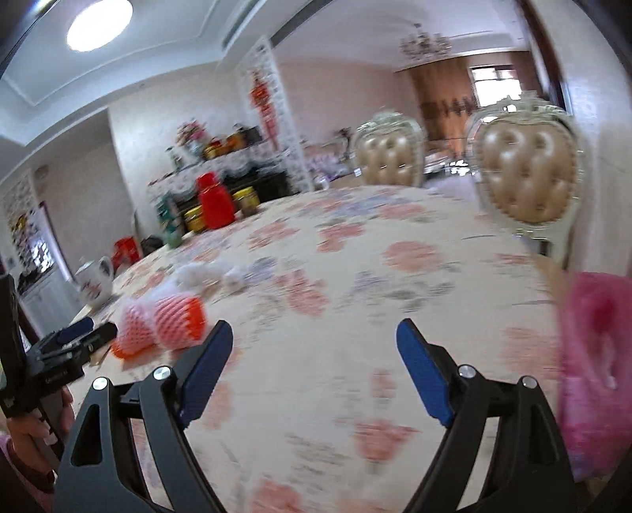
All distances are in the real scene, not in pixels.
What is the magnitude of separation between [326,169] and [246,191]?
2.509 metres

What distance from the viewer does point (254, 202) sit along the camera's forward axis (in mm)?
982

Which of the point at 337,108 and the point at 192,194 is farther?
the point at 337,108

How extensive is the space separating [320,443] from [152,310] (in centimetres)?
28.4

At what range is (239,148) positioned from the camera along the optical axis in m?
2.582

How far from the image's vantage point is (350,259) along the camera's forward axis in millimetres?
414

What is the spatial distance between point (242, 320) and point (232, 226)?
2.126 feet

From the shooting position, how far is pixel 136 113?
1.923 meters

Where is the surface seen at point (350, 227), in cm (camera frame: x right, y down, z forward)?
(8.0, -7.3, 55.3)

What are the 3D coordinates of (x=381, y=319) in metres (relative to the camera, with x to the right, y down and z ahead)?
(0.075, 0.067, 0.264)

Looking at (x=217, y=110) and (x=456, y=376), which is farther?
(x=217, y=110)

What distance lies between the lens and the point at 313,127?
3408mm

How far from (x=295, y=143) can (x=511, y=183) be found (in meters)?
2.217

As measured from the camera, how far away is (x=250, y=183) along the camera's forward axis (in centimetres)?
262.8

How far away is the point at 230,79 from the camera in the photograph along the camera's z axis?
8.220 ft

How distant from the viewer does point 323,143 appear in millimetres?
3505

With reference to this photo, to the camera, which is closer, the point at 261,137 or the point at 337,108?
the point at 261,137
